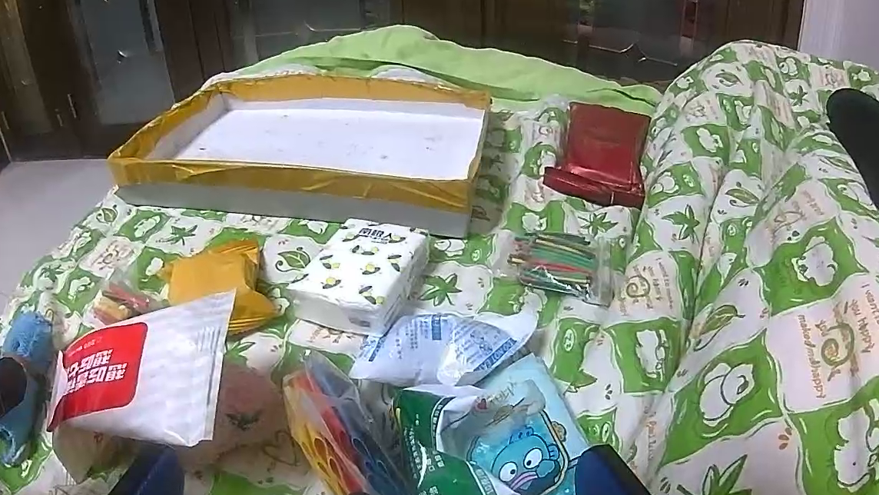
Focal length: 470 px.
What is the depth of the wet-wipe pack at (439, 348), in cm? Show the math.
True span ≈ 7.8 cm
Endpoints: (361, 350), (522, 347)
Span in pixels = √((522 − 361)² + (350 − 347)²) = 161 px
Distance = focal length × true span / span in pixels = 470 × 7.8 / 161 = 22.8 cm
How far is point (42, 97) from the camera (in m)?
1.627
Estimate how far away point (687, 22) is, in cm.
75.4
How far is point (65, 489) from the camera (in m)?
0.179
